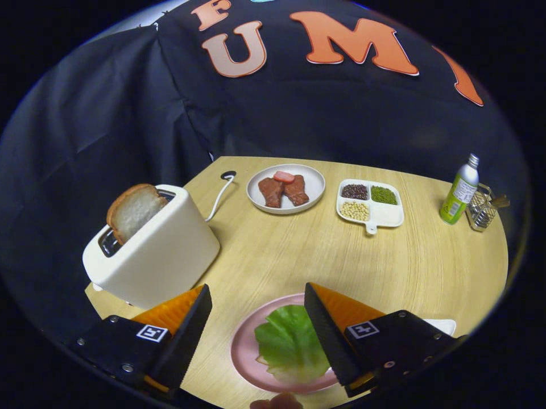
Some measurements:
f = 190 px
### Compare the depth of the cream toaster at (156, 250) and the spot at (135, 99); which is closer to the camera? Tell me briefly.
Looks like the cream toaster at (156, 250).

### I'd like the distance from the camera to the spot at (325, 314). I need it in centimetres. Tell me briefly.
Its depth is about 8.7 cm.

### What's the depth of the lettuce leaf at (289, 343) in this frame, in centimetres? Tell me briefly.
The camera is 17.6 cm from the lettuce leaf at (289, 343).

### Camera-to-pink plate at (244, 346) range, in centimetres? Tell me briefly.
I'd estimate 18.0 cm.

